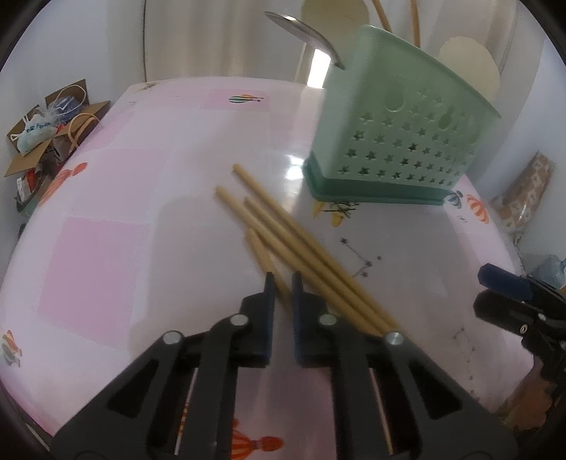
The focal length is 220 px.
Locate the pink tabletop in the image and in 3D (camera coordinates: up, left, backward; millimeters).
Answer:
[106, 247], at (-16, 131, -119)

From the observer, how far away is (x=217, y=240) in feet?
0.472

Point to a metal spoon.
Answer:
(304, 31)

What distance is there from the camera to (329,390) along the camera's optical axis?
9.6cm

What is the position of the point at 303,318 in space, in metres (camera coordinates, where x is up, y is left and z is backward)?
(-0.037, -0.008, -0.081)

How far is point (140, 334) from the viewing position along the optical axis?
0.094 meters

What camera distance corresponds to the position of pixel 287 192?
0.183 meters

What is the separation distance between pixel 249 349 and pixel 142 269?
97 mm

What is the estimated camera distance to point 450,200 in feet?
0.773

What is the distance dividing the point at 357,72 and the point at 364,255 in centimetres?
12.9

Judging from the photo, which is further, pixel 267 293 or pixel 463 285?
pixel 463 285

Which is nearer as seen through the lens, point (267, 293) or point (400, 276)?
point (267, 293)

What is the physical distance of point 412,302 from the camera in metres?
0.138

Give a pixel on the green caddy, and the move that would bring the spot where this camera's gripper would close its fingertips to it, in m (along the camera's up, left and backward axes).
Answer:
(400, 138), offset (0.102, -0.090, -0.011)

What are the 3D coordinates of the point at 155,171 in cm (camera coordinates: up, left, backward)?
(5.1, 12.0, -17.2)

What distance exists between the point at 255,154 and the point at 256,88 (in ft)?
0.719

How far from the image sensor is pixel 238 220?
0.156 m

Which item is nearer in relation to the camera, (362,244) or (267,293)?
(267,293)

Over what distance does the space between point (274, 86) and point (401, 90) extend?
1.056 ft

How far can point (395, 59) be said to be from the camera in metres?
0.088
